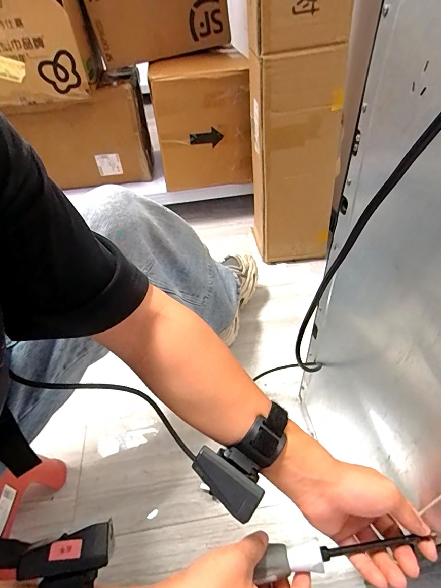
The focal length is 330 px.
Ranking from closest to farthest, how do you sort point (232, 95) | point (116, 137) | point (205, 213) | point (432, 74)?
point (432, 74) < point (232, 95) < point (116, 137) < point (205, 213)

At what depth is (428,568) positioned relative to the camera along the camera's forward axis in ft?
1.716

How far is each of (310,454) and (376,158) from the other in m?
0.292

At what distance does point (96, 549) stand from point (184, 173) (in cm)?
102.1

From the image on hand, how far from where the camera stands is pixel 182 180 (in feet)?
3.637

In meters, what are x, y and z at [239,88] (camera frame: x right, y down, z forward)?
(0.054, -0.601, 0.978)

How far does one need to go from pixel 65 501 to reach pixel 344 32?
3.581 feet

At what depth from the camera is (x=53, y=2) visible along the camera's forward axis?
81.2 cm

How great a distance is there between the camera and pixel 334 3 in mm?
683

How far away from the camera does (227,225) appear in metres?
1.266

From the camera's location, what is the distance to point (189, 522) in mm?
588

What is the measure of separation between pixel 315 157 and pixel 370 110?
23.62 inches

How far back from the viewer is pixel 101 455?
690 mm

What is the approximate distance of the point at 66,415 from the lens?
0.717 m

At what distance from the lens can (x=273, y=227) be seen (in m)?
1.022

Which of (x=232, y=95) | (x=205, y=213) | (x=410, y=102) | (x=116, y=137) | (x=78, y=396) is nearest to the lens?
(x=410, y=102)

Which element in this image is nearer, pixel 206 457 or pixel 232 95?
pixel 206 457

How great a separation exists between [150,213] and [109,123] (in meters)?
0.759

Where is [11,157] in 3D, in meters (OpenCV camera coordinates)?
(-0.142, -0.092, 0.227)

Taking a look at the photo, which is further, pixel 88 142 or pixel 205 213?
pixel 205 213

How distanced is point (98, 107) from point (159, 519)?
1122 mm

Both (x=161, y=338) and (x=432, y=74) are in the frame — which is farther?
(x=161, y=338)

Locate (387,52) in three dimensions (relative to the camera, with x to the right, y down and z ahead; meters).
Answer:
(0.153, -0.222, 0.307)
